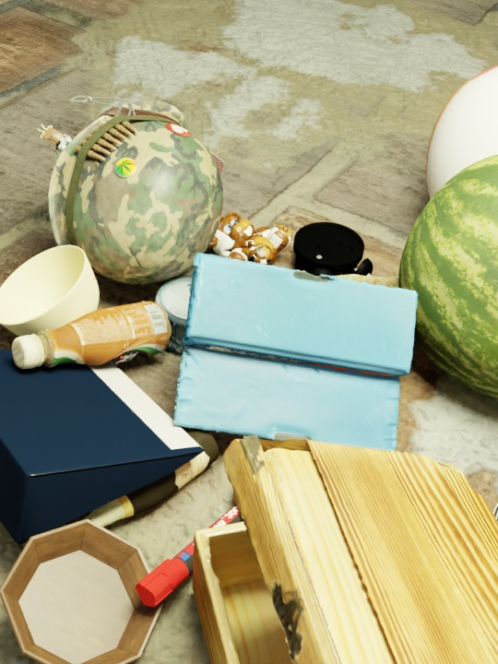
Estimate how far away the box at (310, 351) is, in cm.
83.6
